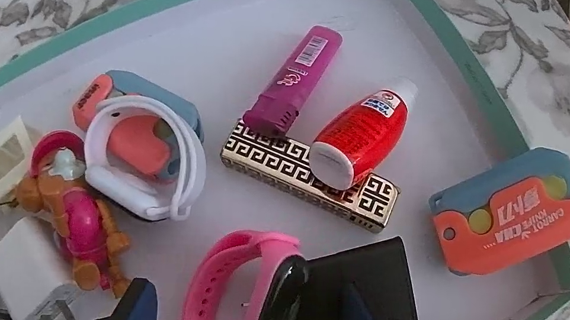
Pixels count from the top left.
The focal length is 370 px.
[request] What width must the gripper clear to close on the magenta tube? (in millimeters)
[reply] 19
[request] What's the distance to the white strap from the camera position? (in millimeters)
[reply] 162
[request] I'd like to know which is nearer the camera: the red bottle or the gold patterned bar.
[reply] red bottle
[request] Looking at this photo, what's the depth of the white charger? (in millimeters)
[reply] 145
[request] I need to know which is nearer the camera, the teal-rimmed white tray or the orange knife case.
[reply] orange knife case
